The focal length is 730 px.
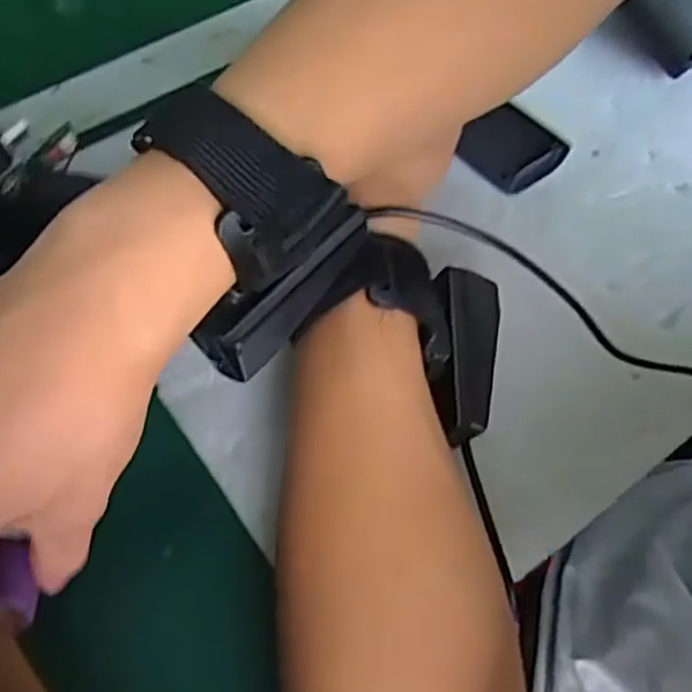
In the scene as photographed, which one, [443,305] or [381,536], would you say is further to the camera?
[443,305]

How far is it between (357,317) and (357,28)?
96 mm

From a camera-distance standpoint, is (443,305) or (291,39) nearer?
(291,39)

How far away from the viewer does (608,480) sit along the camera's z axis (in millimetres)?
316

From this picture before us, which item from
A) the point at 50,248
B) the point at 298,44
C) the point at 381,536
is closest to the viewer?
the point at 50,248

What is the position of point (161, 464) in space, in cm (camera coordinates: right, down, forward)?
(-7.8, 5.0, 29.6)

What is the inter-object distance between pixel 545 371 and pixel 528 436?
0.03m

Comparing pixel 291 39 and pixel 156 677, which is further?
pixel 156 677

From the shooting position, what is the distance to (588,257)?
36.9 cm

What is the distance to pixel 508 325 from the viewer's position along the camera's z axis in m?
0.34

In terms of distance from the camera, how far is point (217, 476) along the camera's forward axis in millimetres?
296

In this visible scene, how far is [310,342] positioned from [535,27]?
127 mm

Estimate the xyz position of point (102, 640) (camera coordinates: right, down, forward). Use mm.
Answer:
(-96, 116, 276)

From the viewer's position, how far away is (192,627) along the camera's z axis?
0.910ft

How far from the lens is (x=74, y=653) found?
0.27m

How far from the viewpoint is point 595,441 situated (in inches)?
12.72

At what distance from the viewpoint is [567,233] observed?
0.38 meters

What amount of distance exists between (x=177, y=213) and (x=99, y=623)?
0.18m

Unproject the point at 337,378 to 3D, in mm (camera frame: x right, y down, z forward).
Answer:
(-5, 11, 263)

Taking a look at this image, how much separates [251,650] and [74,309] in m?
0.16

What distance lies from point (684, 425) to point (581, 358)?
47mm

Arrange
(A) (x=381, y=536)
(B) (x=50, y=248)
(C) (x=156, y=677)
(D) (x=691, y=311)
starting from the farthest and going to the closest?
(D) (x=691, y=311) → (C) (x=156, y=677) → (A) (x=381, y=536) → (B) (x=50, y=248)

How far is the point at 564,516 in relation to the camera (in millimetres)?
307
